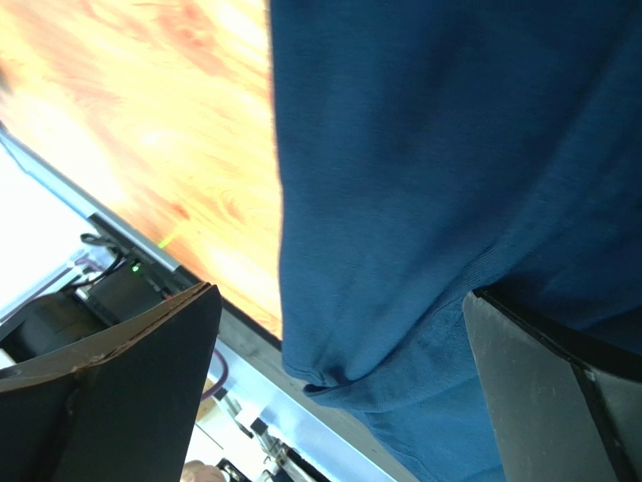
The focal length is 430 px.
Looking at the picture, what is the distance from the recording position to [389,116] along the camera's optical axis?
0.12m

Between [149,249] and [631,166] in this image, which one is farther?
[149,249]

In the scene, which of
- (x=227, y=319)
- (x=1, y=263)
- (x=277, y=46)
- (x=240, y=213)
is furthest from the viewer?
(x=1, y=263)

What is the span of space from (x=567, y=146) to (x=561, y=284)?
0.141 feet

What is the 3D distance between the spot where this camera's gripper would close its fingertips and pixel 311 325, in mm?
80

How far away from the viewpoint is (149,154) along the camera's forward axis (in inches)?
10.81

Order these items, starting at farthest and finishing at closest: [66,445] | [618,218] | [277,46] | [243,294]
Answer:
1. [243,294]
2. [277,46]
3. [618,218]
4. [66,445]

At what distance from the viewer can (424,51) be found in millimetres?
102

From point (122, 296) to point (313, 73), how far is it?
0.41m

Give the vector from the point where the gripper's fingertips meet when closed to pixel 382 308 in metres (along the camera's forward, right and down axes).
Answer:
(0.030, 0.019, 0.011)

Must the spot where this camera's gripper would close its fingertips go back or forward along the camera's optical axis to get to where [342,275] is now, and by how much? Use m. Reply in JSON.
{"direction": "forward", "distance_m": 0.031}

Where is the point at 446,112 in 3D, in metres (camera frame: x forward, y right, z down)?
(0.108, 0.032, -0.033)

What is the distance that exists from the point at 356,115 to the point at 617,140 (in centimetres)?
6.7

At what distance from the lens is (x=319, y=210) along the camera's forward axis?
0.16m

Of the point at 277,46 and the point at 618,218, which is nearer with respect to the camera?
the point at 618,218

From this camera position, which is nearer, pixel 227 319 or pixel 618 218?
pixel 618 218

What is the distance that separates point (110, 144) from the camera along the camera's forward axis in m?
0.31

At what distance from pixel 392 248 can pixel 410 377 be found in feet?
0.26

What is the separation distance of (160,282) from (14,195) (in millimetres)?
361

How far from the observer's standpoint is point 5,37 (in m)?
0.30

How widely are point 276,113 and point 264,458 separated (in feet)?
3.54

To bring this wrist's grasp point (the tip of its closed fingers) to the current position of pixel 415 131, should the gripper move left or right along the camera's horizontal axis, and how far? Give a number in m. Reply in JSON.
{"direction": "right", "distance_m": 0.019}

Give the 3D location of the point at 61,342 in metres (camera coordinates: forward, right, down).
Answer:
(0.410, -0.241, 0.094)

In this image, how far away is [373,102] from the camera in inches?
4.69

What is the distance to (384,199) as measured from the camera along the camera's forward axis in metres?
0.14

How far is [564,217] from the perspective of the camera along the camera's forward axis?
0.10 m

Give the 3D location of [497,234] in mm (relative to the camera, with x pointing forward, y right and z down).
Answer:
(118, 50, -2)
